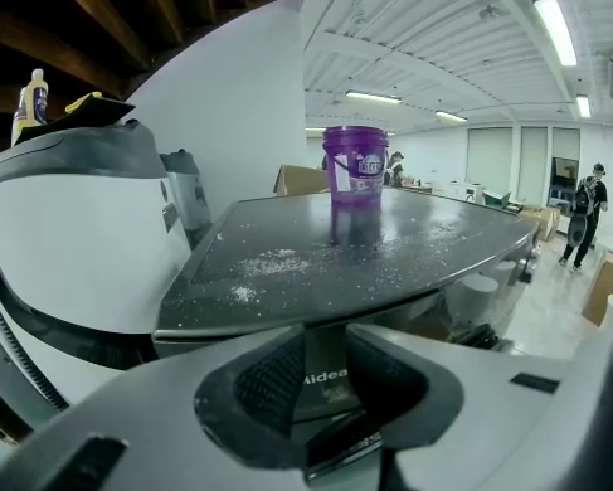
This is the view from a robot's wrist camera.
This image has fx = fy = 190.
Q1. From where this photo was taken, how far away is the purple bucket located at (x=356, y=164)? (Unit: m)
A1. Somewhere near 0.405m.

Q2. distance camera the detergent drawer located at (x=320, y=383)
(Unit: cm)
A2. I'd say 13.2cm.

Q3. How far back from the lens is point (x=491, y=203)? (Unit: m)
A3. That's 3.336m.

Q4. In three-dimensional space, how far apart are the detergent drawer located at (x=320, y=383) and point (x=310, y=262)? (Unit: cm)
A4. Around 10.7cm.

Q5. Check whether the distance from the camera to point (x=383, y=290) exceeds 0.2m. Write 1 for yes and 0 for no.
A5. 0

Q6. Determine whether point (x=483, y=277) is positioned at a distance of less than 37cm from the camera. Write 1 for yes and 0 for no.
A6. 1

